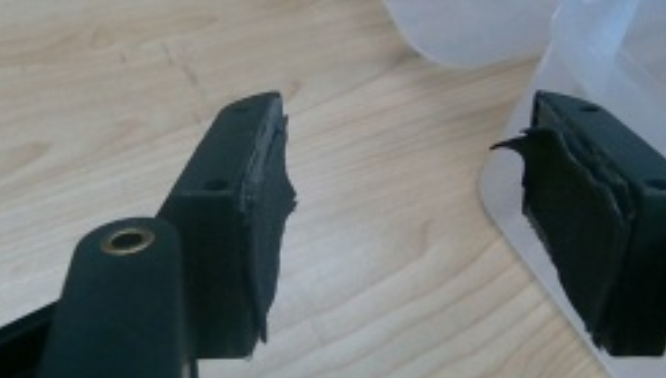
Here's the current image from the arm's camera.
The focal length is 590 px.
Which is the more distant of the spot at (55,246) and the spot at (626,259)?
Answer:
The spot at (55,246)
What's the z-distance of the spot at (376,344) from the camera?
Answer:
Roughly 22.2 centimetres
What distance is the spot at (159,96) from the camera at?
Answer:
Roughly 27.5 centimetres
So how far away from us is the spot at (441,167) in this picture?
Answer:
Roughly 27.7 centimetres
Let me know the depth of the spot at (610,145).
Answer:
Roughly 8.9 centimetres
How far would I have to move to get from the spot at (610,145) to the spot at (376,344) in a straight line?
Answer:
Roughly 15.0 centimetres
